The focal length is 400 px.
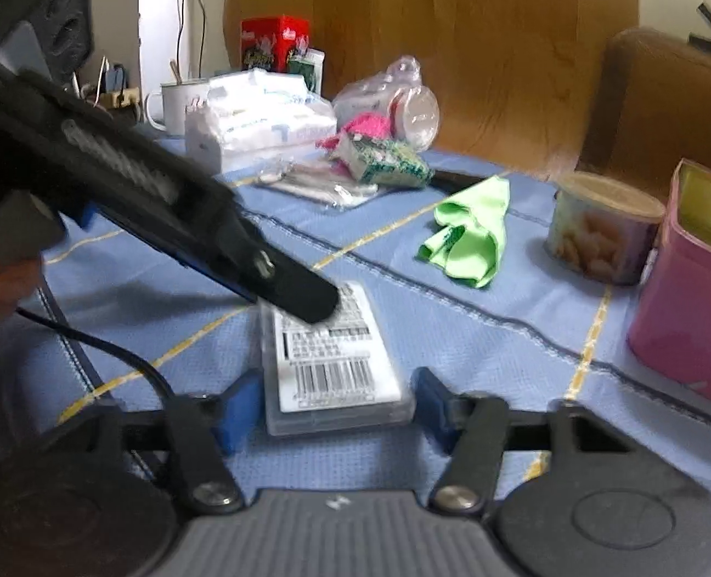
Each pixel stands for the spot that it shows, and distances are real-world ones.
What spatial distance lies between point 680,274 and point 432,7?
542mm

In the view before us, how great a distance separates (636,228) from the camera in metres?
0.21

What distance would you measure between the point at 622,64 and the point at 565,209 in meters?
0.33

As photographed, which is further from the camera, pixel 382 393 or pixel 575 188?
pixel 575 188

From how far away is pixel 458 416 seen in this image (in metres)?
0.09

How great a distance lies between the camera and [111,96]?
68.6 cm

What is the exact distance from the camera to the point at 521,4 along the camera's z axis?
0.42 metres

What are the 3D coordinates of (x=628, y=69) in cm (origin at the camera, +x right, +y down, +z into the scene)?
(34.8, -26.9, 37.1)

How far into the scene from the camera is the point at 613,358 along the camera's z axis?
0.18m

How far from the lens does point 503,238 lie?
265 mm

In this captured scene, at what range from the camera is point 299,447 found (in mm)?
126

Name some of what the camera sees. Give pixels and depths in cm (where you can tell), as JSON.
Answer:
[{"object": "green-and-white packet", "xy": [385, 161], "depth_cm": 33.1}, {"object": "round tin", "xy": [599, 235], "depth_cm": 22.9}, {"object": "mug", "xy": [176, 103], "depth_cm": 51.9}, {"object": "pink cloth", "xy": [363, 125]}, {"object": "crumpled green cloth", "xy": [473, 240], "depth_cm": 24.7}, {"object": "barcode label", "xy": [330, 366], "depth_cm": 13.0}]

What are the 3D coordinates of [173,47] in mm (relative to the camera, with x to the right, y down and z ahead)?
(-415, -557, 755)

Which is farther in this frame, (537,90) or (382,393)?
(537,90)

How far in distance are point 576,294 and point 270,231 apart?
0.20m

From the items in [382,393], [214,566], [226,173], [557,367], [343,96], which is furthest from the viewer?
[343,96]

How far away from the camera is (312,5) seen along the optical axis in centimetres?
59.4

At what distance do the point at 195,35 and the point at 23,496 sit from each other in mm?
1005
